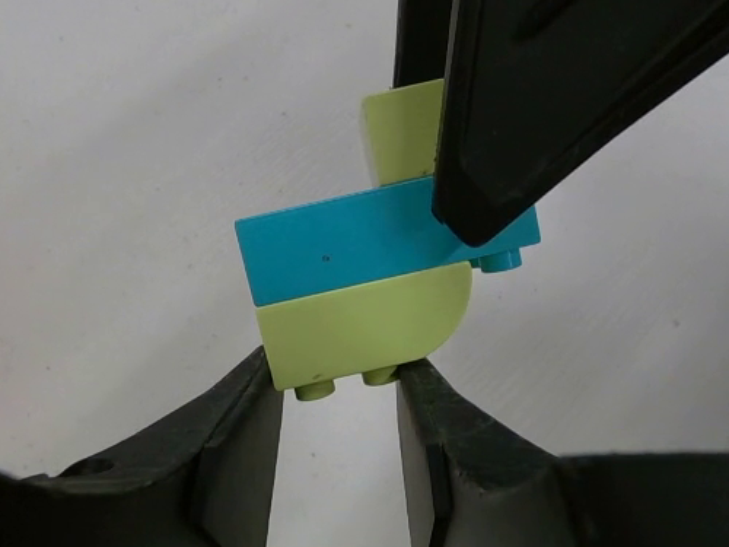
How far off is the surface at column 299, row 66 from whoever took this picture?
41.8 centimetres
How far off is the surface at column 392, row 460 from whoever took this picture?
30.8 centimetres
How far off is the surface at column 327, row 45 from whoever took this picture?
42.3 centimetres
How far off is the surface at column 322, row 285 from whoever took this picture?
12.2 centimetres
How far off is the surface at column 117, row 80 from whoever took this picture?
42.6 centimetres
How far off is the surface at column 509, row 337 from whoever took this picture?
33.0 centimetres
